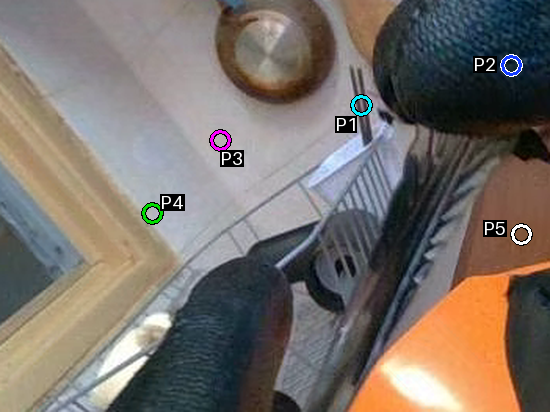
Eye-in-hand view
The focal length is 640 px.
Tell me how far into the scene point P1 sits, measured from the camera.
561mm.
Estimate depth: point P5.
495mm.
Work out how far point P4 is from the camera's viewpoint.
774mm.
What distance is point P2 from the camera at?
73mm.
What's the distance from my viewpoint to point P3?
853mm.
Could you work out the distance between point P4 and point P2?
723mm.
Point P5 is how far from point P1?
178mm.
